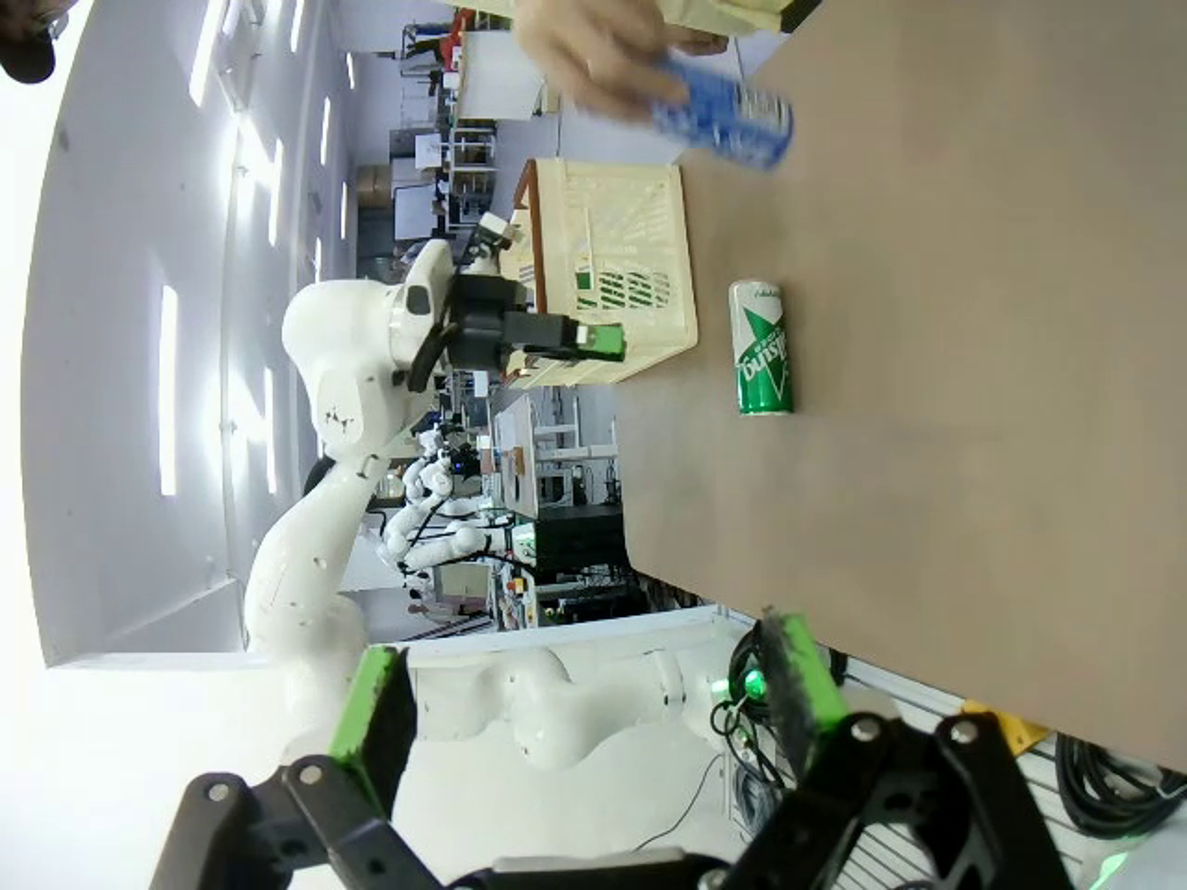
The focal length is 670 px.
**Question:** Which one is deeper in the image, the can near (755, 301) or the basket near (607, 260)?
Options: the basket | the can
**Answer:** the basket

**Question:** How wide does the can near (755, 301) measure?
Options: 0.025 m | 0.097 m | 0.050 m
**Answer:** 0.050 m

**Question:** Based on this photo, what's the distance between the can near (755, 301) and the basket near (607, 260)?
Options: 0.248 m | 0.053 m | 0.115 m
**Answer:** 0.248 m

**Question:** I'm curious how long the can near (755, 301) is.
Options: 0.581 m | 0.276 m | 0.131 m
**Answer:** 0.131 m

